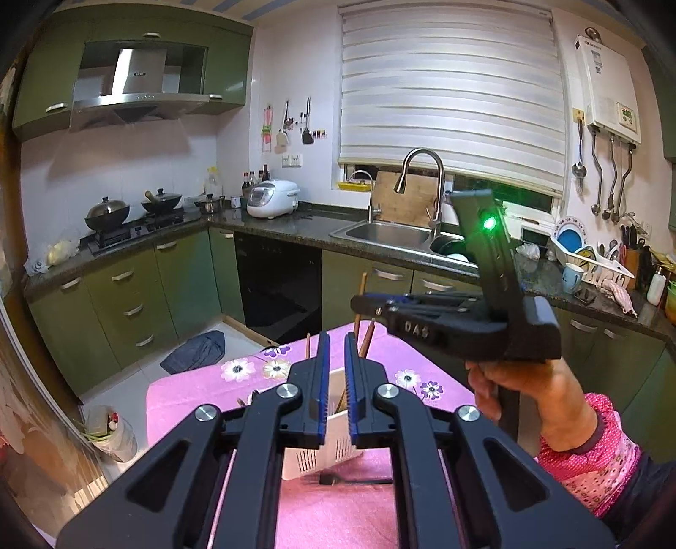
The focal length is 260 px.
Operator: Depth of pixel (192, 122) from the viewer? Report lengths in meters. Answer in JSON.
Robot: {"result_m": 1.626}
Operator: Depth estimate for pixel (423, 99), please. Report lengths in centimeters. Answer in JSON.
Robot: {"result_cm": 116.3}
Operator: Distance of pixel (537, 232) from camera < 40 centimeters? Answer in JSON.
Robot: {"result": false}
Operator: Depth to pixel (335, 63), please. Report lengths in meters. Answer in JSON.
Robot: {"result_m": 1.264}
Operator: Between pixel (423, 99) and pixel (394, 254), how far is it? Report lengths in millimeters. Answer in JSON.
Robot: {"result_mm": 992}
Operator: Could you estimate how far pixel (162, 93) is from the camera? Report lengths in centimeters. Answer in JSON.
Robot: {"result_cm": 97.1}
